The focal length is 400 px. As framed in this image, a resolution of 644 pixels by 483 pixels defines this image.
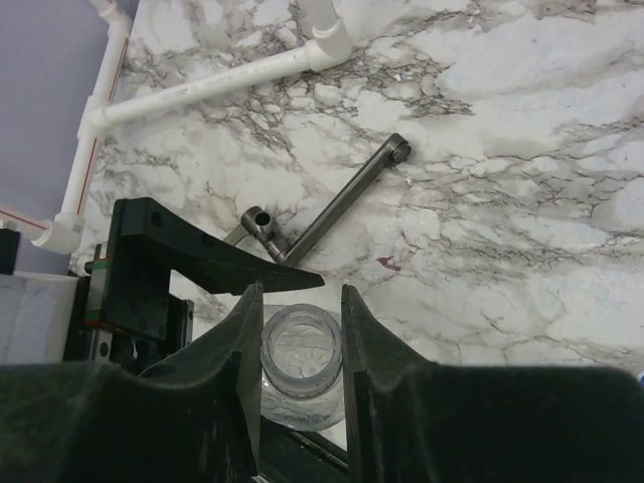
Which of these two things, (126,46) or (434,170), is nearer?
(434,170)

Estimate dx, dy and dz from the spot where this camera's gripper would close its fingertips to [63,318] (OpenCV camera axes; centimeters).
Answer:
(-10.1, 1.1, 1.0)

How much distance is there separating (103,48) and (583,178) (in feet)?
2.296

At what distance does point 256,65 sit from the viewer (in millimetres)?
457

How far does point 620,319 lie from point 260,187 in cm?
39.3

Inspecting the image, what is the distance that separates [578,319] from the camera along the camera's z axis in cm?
33.9

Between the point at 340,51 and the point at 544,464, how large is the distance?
0.456m

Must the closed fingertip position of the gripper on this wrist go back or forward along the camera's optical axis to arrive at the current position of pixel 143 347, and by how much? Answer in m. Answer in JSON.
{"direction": "forward", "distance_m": 0.052}

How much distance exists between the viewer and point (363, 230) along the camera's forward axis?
0.431 metres

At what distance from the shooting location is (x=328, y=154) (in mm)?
454

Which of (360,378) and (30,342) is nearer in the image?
(360,378)

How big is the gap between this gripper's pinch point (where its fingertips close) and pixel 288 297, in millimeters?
326

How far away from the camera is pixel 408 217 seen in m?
0.410

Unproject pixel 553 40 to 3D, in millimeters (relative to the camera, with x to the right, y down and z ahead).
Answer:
(209, -186, 357)

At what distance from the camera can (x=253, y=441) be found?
8.9cm

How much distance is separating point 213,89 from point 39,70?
0.295 meters

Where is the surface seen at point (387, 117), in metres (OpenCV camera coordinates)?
(0.068, -0.137, 0.424)

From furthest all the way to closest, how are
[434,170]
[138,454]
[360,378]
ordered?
[434,170], [360,378], [138,454]

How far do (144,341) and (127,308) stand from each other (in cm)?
2.9

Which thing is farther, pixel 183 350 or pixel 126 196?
pixel 126 196

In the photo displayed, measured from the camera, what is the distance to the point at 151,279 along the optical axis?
7.87 inches

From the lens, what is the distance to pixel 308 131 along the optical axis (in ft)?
1.534

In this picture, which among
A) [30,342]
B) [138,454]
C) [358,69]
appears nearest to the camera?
[138,454]

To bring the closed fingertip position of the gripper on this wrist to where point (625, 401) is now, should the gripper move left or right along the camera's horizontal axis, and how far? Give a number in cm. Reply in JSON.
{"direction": "right", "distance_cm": 3.0}

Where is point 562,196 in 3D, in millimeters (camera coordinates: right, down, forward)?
(212, -42, 348)

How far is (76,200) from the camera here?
0.503 meters

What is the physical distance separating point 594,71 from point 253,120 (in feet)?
1.203
